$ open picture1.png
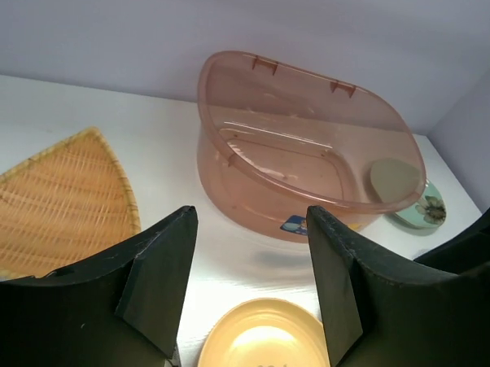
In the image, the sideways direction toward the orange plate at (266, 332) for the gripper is right.
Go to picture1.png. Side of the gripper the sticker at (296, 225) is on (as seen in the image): right
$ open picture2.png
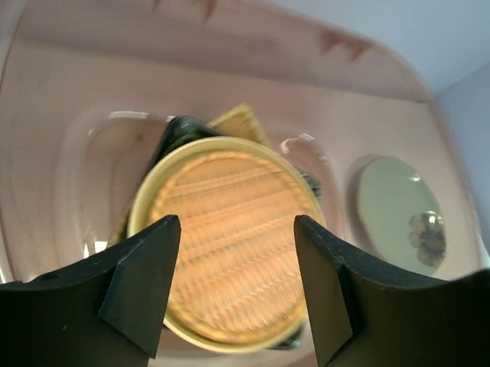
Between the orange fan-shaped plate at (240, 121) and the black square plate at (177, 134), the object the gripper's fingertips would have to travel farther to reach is the orange fan-shaped plate.
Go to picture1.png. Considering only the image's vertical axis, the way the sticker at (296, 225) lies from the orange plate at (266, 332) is up.
